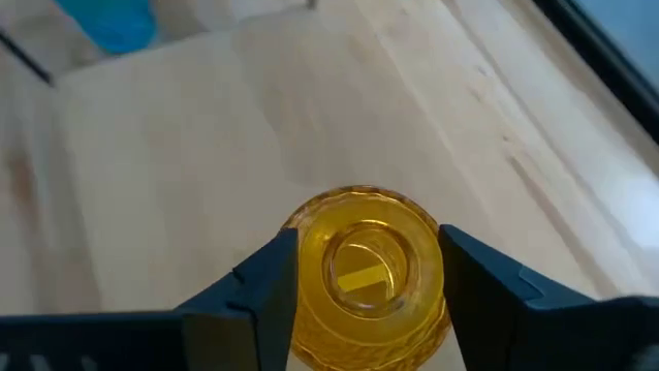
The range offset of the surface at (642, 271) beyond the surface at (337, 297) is 15.8 cm.
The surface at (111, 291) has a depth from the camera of 19.0 cm.
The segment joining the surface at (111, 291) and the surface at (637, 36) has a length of 49.0 cm.
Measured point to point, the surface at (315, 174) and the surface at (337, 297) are 13.0 cm apart.
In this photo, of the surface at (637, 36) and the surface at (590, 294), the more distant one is the surface at (637, 36).
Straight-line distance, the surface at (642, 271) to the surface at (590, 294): 5.1 cm.
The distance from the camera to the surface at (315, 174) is 22.2 cm.
